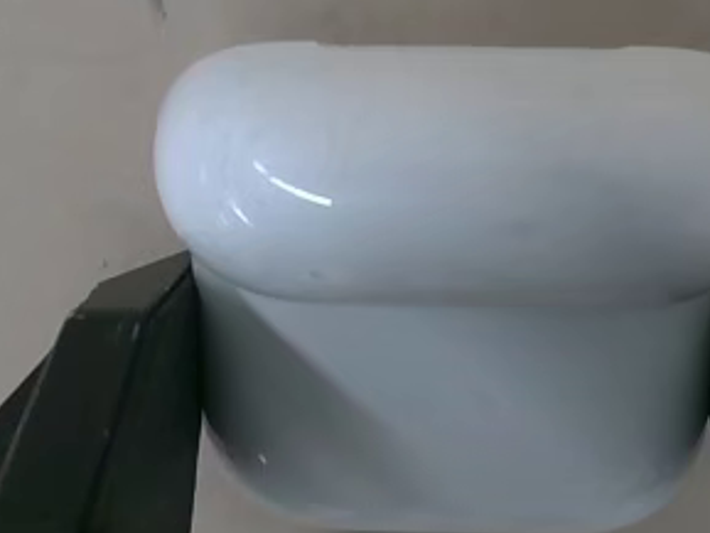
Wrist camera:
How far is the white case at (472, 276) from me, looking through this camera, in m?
roughly 0.078 m
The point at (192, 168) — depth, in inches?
roughly 3.1 in
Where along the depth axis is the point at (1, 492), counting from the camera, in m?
roughly 0.065 m
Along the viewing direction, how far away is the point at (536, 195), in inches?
roughly 2.9 in
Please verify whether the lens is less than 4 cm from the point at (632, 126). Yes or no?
no
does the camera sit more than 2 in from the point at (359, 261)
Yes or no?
yes
